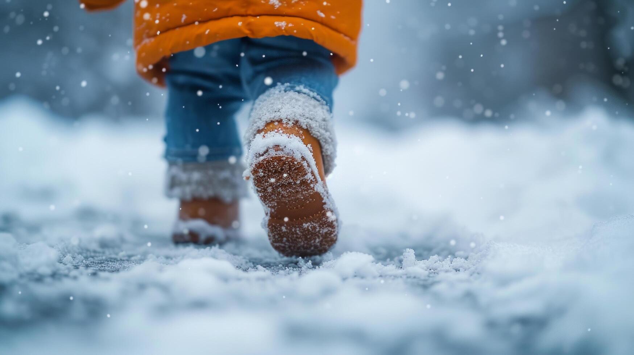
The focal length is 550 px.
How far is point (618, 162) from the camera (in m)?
0.801
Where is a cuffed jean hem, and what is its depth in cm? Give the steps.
Location: (206, 180)
Endpoints: (165, 180), (245, 181)
Apparent size = sqrt((245 - 165)**2 + (181 - 180)**2) = 80 px
Actual size ~ 9.1 cm
Depth = focal length * actual size / apparent size = 550 * 9.1 / 80 = 62.6 cm
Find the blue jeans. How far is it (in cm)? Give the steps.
Location: (231, 87)
Endpoints: (167, 127), (318, 45)
Apparent size = sqrt((318 - 167)**2 + (127 - 45)**2) = 172 px
Actual size ~ 18.8 cm
Depth = focal length * actual size / apparent size = 550 * 18.8 / 172 = 60.1 cm
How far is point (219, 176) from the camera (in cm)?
63.9
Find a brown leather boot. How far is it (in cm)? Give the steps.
Location: (293, 189)
Endpoints: (274, 122), (310, 254)
Apparent size = sqrt((310 - 274)**2 + (254 - 122)**2) = 137 px
Actual size ~ 11.6 cm
Depth = focal length * actual size / apparent size = 550 * 11.6 / 137 = 46.6 cm
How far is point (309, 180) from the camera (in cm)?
46.4
